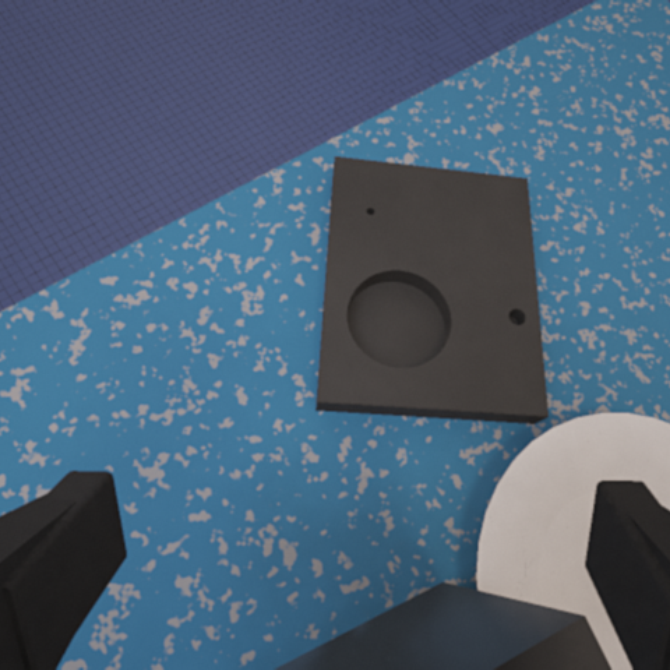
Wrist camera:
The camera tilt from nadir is 22 deg.
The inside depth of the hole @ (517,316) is 0.9 cm.
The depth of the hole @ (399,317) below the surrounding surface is 1.2 cm.
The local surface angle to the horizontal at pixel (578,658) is 0 deg.
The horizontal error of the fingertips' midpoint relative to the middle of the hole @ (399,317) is 10.0 cm.
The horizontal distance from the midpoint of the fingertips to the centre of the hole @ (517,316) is 13.3 cm.
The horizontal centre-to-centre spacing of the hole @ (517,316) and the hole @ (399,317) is 5.7 cm.
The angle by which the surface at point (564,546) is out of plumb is 90 deg.
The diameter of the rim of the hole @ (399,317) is 4.9 cm.
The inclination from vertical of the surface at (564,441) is 63 deg.
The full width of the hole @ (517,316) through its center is 0.9 cm.
